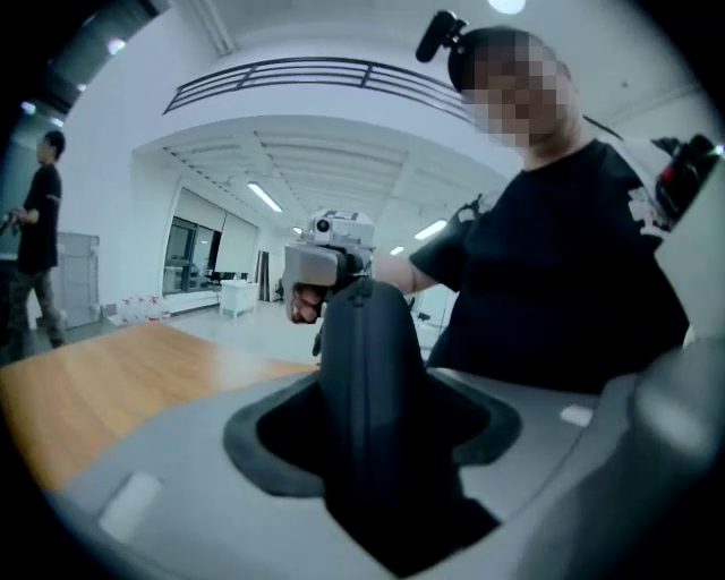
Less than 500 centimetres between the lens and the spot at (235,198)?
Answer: yes
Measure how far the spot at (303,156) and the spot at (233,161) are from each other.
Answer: 1056 millimetres
